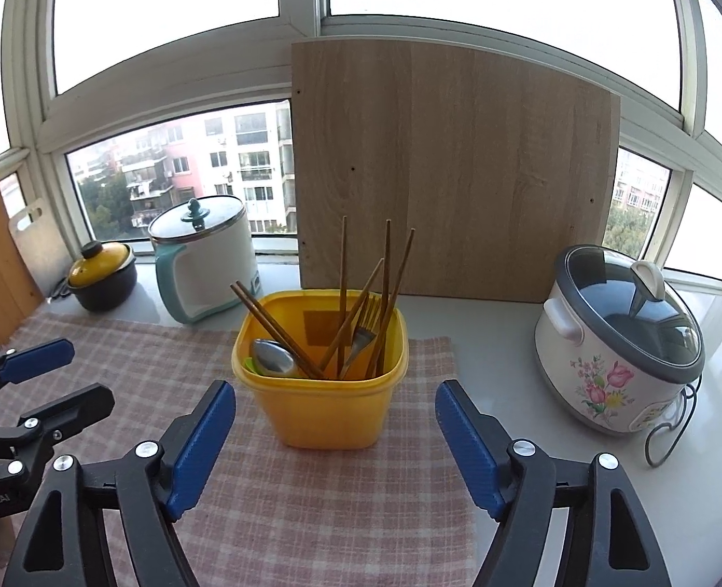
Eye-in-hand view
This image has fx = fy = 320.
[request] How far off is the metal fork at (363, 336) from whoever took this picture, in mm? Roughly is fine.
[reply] About 318mm from the camera.
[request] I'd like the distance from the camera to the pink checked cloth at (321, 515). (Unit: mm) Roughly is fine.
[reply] About 257mm.
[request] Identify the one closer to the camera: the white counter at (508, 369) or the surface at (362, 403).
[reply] The surface at (362, 403) is the nearer one.
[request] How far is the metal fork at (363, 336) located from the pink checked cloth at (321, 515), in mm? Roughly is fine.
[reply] I get 189mm.
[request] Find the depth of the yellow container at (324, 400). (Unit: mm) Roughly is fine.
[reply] Around 237mm.
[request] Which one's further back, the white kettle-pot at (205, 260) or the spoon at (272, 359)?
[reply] the white kettle-pot
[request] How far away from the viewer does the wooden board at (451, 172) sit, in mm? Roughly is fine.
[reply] It's 440mm away.
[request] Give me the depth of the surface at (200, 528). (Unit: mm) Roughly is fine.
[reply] Around 228mm.
